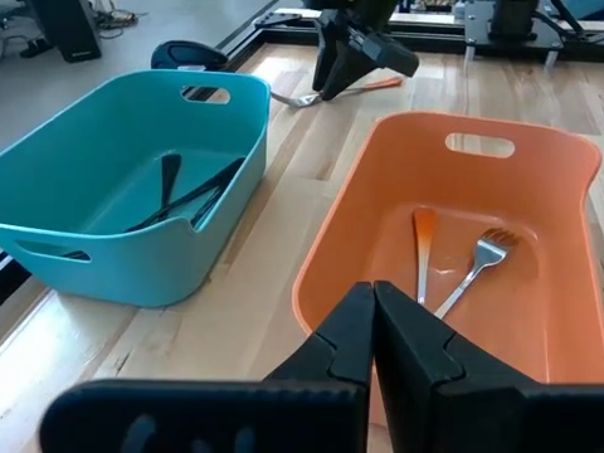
Prompt: how much do we translate the arm in the plane perpendicular to the gripper's axis to target the orange bin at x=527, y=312
Answer in cm.
Response: right by 10.9; down by 8.1

Prompt: For this image, determine the depth of the orange bin. Answer in cm. Leave out the unit.
Response: 25.7

